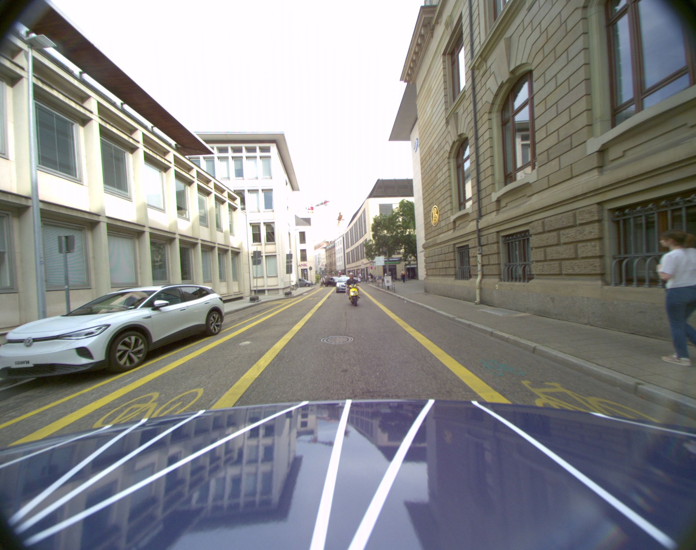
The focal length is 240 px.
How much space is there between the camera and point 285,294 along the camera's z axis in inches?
974

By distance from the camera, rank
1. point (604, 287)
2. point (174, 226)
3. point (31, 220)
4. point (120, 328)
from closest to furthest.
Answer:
point (120, 328), point (604, 287), point (31, 220), point (174, 226)

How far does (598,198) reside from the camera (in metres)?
5.20

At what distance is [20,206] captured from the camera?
6.76 meters

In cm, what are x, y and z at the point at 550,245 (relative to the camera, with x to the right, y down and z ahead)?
(536, -87, 653)

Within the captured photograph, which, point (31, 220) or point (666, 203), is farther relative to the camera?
point (31, 220)

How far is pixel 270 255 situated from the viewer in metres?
23.6

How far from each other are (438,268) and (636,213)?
959 cm

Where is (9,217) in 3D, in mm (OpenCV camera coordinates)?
(-9417, -1658, 6773)

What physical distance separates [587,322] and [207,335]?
961cm

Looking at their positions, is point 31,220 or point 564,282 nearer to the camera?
point 564,282

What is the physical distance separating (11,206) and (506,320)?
46.3 feet

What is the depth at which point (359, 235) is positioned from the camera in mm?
66607

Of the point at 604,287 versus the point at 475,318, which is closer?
the point at 604,287

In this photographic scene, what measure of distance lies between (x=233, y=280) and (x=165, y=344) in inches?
576

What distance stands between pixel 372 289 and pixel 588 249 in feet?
74.5

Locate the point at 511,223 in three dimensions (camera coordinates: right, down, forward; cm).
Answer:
(524, -176, 790)

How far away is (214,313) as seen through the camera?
7382mm

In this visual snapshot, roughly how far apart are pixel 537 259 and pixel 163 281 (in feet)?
52.1

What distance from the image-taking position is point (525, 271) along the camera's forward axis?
7.85 metres

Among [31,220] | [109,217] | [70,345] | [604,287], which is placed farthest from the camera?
[109,217]

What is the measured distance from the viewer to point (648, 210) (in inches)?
183

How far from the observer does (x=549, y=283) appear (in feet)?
21.8
